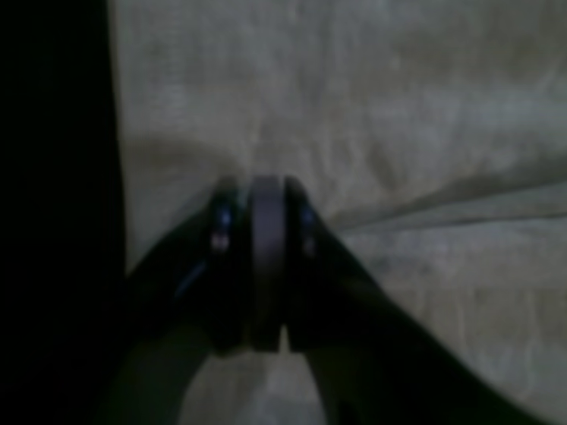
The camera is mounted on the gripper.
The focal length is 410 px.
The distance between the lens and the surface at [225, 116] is 120 mm.
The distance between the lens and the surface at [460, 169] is 129 mm.
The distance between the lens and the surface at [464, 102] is 129 mm.
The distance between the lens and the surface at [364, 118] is 125 mm.
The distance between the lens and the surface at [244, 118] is 121 mm.
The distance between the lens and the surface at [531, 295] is 134 mm.
